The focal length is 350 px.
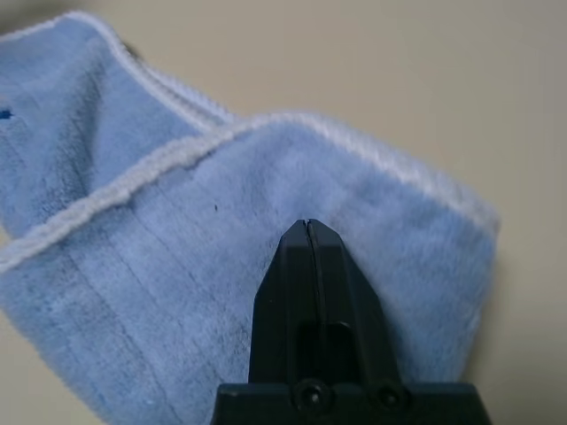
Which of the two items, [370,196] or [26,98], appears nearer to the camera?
[370,196]

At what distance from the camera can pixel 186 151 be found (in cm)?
13.9

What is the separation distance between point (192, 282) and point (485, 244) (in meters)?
0.10

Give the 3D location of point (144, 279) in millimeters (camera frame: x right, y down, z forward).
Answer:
(-43, 22, 112)

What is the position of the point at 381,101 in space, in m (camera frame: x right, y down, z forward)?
(0.054, -0.058, 0.181)

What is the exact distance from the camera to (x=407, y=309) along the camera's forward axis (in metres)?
0.10

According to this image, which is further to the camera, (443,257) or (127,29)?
(127,29)

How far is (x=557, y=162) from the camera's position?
0.15 m

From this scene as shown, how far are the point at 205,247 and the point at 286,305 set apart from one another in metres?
0.04

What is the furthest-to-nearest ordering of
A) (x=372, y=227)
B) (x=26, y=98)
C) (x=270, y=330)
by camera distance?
(x=26, y=98)
(x=372, y=227)
(x=270, y=330)

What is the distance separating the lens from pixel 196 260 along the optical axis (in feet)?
0.37

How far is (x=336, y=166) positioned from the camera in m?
0.13

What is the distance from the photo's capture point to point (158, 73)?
20.4 cm

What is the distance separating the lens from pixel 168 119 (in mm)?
163

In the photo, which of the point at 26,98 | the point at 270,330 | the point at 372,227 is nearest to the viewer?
the point at 270,330

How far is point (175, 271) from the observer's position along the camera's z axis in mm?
112

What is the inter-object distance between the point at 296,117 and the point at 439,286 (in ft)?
0.28

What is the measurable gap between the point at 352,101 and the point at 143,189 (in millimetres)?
115

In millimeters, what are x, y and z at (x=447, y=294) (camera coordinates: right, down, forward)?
(50, 24, 102)

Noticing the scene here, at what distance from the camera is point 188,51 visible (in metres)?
0.22

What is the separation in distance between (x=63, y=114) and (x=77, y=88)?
2.0 cm

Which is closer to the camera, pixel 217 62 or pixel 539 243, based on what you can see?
pixel 539 243

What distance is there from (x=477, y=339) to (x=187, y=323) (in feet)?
0.34
